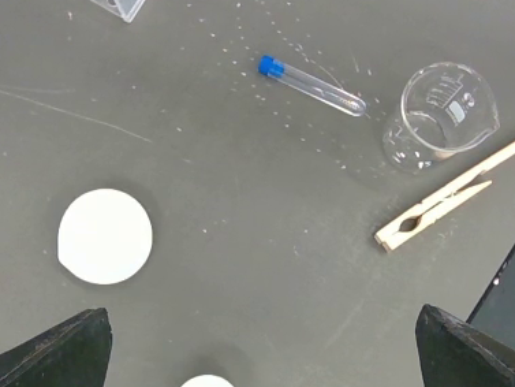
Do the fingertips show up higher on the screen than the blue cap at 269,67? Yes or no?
No
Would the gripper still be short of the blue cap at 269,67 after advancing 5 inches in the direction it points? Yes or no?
Yes
